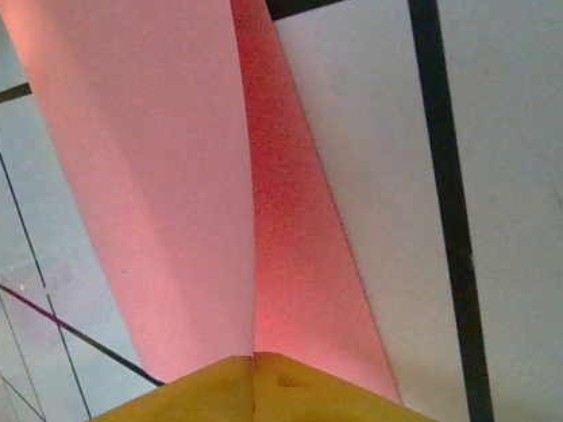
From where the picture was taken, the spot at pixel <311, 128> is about 9 centimeters away.
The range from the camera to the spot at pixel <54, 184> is 18 centimeters.
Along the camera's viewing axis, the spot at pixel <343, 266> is 9 centimeters out.
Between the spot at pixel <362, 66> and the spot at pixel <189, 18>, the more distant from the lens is the spot at pixel <189, 18>.
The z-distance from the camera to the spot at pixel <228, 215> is 11 centimeters.
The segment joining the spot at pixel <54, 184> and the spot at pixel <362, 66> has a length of 14 centimeters.
